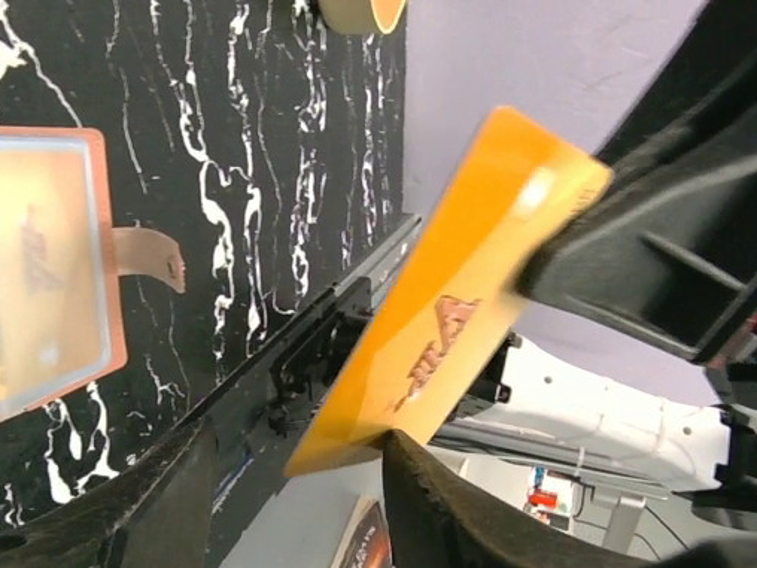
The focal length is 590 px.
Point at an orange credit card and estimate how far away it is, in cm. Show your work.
Position in the image: (452, 306)
Edges: (362, 460), (556, 136)
Size in pixels = √((556 − 362)² + (460 − 136)²) = 378 px
True size ≈ 8.1 cm
Distance from the camera = focal length × true size ÷ size in pixels = 590 × 8.1 ÷ 378 = 12.6 cm
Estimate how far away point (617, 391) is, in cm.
44.2
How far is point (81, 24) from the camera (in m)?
0.23
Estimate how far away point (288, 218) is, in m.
0.42
